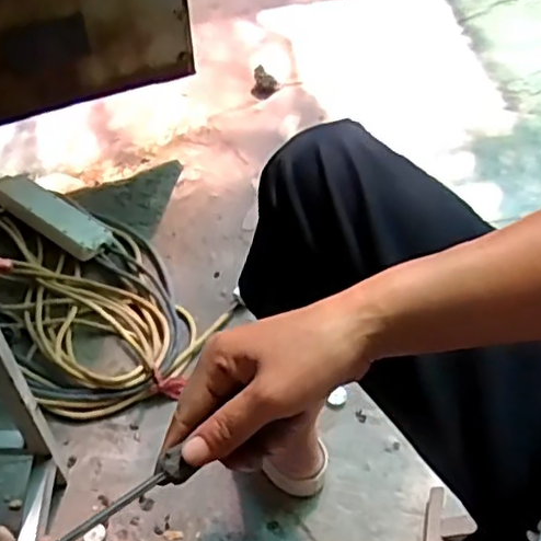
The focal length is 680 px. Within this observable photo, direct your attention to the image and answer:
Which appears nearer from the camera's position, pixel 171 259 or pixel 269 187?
pixel 269 187

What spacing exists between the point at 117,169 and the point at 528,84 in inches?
32.35

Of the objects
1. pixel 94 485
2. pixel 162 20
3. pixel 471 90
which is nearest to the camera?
pixel 94 485

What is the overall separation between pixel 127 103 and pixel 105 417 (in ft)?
2.331

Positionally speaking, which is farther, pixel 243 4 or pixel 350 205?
pixel 243 4

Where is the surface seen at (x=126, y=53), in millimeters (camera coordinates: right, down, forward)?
(-238, -353, 1139)

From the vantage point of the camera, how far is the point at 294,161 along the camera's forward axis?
0.599 m

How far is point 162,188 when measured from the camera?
1255 millimetres

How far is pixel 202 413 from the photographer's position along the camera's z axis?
384 mm

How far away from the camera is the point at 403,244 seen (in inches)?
23.24

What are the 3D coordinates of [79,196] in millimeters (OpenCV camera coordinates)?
(-345, -132, 1223)

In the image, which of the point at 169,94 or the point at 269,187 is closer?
the point at 269,187

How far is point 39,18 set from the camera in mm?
1032

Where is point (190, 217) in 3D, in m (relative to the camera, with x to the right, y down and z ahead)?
(-0.144, -0.092, 1.213)

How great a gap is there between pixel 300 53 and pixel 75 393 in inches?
36.64

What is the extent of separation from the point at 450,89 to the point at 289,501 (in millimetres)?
907

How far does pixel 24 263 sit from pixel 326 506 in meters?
0.615

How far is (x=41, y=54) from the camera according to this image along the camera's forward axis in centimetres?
108.6

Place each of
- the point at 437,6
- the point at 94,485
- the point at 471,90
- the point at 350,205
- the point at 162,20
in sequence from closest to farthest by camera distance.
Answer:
the point at 350,205 < the point at 94,485 < the point at 162,20 < the point at 471,90 < the point at 437,6

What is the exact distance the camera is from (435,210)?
608 mm

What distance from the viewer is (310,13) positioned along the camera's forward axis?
1646mm

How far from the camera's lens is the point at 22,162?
53.96 inches

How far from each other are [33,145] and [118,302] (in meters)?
0.485
